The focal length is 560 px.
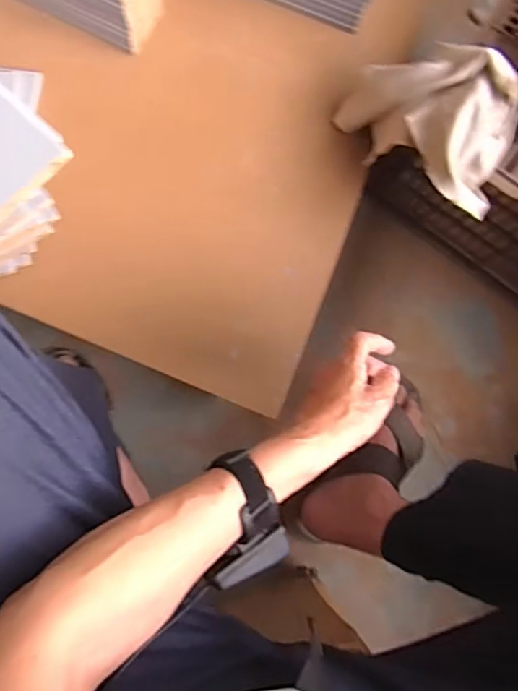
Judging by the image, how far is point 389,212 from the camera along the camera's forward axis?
84.2 cm

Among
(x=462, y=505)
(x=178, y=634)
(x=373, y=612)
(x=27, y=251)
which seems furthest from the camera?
(x=373, y=612)

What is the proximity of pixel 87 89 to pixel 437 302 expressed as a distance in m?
0.603

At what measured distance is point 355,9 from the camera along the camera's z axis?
709 mm

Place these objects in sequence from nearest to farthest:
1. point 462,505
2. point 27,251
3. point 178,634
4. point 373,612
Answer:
point 178,634, point 27,251, point 462,505, point 373,612

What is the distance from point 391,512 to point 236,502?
1.118 ft

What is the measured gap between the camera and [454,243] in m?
0.876

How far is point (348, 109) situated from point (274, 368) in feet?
1.211

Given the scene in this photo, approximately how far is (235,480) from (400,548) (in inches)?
13.63

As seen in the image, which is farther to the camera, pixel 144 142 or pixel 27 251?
pixel 144 142

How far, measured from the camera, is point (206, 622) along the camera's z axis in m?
0.496

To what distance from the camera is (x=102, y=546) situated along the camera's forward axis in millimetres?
376

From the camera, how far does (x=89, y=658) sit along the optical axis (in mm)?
352

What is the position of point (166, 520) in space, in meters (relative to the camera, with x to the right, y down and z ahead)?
(-0.066, 0.117, 0.407)

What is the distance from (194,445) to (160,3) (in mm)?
637

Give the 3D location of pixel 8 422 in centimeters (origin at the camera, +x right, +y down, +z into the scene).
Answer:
(-17.1, 5.0, 38.0)

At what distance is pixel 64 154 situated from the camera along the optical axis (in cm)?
43.7

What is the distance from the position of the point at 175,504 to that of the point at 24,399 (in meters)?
0.131

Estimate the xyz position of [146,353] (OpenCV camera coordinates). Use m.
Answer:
(-0.147, 0.006, 0.724)

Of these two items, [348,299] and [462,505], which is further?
[348,299]

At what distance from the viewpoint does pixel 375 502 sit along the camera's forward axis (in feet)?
2.376

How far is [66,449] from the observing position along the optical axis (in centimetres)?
41.5
